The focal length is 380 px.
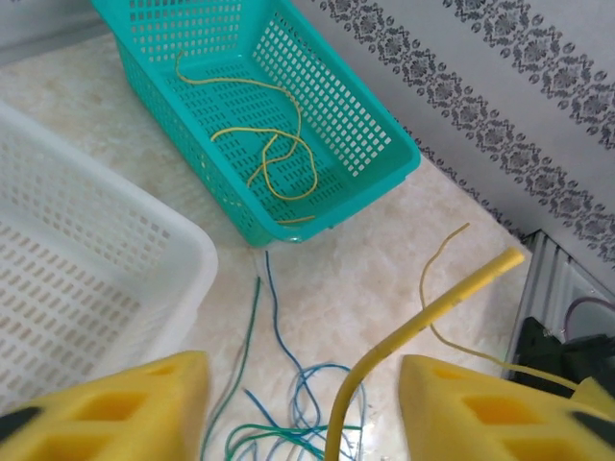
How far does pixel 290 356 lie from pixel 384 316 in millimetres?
142

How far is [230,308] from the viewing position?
0.39 m

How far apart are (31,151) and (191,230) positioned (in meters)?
0.14

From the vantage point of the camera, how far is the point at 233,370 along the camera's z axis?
367 mm

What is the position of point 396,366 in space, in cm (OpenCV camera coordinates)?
(11.2, 15.6, 44.2)

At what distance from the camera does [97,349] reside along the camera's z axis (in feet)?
1.06

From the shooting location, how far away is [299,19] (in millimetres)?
513

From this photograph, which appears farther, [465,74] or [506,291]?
[465,74]

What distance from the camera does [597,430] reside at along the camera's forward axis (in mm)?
60

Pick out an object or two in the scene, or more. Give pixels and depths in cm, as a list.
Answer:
- teal basket (384, 134): 49.4 cm

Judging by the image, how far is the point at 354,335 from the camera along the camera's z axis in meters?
0.44

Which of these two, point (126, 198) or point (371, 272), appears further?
point (371, 272)

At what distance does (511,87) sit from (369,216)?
1.056 ft

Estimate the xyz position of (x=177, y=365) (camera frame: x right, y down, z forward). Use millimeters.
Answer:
(-27, 29, 82)

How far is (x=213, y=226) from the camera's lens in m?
0.43

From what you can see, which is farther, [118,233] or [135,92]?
[135,92]

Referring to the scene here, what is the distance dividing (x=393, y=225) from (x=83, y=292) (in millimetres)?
399

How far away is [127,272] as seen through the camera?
1.149 feet
